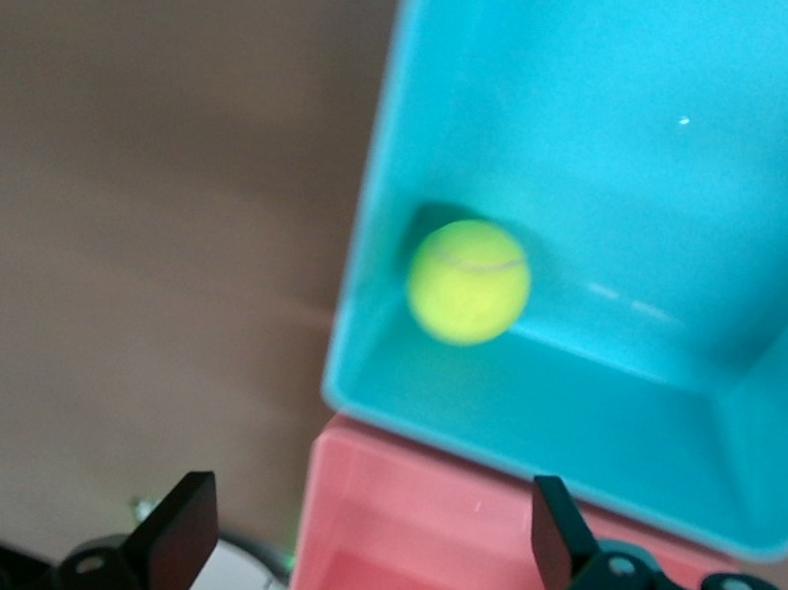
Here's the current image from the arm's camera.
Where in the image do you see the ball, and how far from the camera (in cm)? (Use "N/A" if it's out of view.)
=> (467, 282), 27 centimetres
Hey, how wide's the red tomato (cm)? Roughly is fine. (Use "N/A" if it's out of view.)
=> N/A
